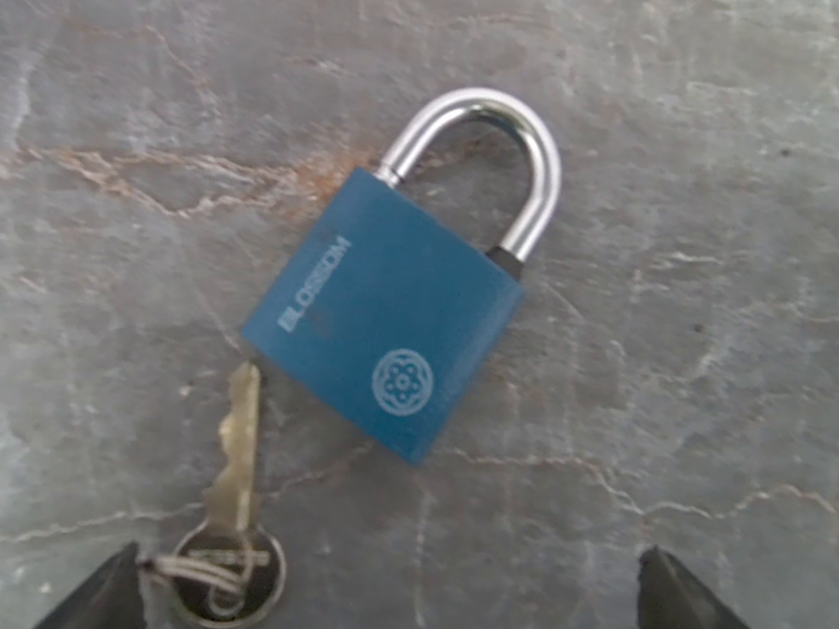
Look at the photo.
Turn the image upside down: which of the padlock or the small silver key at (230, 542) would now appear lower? the padlock
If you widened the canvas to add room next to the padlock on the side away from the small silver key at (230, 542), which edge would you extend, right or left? right
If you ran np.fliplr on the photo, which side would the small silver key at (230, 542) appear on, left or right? right
